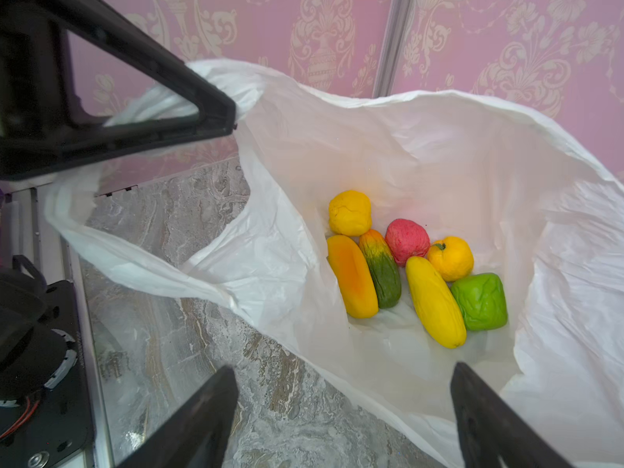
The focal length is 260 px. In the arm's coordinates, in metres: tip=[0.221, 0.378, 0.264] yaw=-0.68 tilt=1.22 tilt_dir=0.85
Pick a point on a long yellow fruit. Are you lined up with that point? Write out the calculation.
Long yellow fruit: at (346, 257)
Where the gripper would land if it went straight down: (308, 450)
Offset right in the picture ≈ 0.036 m
Offset up in the picture ≈ 0.205 m
Picture right, in the arm's axes = (cos(yaw), sin(yaw)) = (cos(-0.68), sin(-0.68)) = (0.778, -0.629)
Picture up, in the arm's axes = (-sin(yaw), cos(yaw)) = (0.629, 0.778)
Move = offset right × picture right + offset up × picture up = 0.036 × (0.778, -0.629) + 0.205 × (0.629, 0.778) = (0.157, 0.137) m
New position = tip + move = (0.221, 0.378) + (0.157, 0.137) = (0.378, 0.515) m
Length of the move = √(0.157² + 0.137²) = 0.208 m
Lined up (within 0.02 m)? 0.208 ≥ 0.02, so no
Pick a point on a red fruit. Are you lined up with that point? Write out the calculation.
Red fruit: at (408, 239)
Where the gripper would land if it went straight down: (308, 450)
Offset right in the picture ≈ 0.129 m
Offset up in the picture ≈ 0.232 m
Picture right, in the arm's axes = (cos(yaw), sin(yaw)) = (cos(-0.68), sin(-0.68)) = (0.778, -0.629)
Picture up, in the arm's axes = (-sin(yaw), cos(yaw)) = (0.629, 0.778)
Move = offset right × picture right + offset up × picture up = 0.129 × (0.778, -0.629) + 0.232 × (0.629, 0.778) = (0.246, 0.099) m
New position = tip + move = (0.221, 0.378) + (0.246, 0.099) = (0.467, 0.477) m
Length of the move = √(0.246² + 0.099²) = 0.265 m
Lined up (within 0.02 m)? 0.265 ≥ 0.02, so no
